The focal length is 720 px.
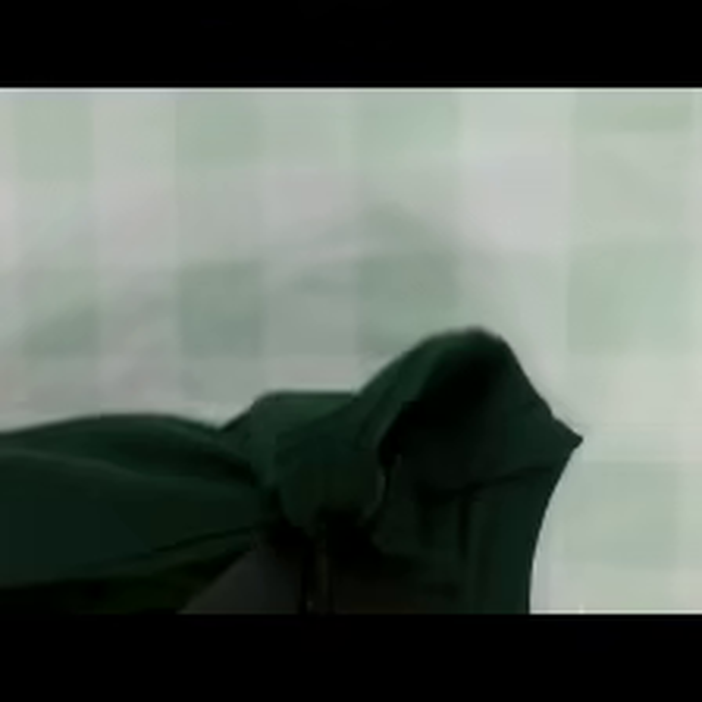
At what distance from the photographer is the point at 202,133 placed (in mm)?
294

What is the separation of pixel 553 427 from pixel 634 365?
36 mm

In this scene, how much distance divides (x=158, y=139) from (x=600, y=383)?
20.1cm

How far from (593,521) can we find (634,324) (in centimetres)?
7.4

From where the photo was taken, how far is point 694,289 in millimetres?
248

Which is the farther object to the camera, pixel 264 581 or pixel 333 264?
pixel 333 264

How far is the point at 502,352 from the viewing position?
0.27 m

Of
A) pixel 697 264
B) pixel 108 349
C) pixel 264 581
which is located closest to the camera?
pixel 264 581

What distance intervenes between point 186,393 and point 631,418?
0.581ft

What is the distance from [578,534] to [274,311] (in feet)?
0.48

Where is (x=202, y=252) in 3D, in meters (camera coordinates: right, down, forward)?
(-0.043, -0.058, 0.301)

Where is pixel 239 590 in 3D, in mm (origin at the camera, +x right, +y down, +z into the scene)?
(-13, 39, 141)

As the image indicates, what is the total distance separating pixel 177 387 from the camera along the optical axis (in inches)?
12.35

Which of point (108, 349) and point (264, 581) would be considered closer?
point (264, 581)

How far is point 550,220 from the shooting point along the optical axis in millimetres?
259

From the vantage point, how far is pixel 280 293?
293 millimetres

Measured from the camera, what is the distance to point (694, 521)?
0.842 feet

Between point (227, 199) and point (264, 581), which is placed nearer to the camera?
point (264, 581)

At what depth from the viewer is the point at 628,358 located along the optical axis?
0.846 ft

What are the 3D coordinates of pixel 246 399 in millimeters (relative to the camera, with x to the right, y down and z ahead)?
(-25, 4, 304)

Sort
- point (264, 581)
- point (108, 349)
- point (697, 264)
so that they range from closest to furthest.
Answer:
point (264, 581)
point (697, 264)
point (108, 349)

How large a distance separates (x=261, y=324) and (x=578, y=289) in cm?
12.3

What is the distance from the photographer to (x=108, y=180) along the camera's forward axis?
30.9 cm
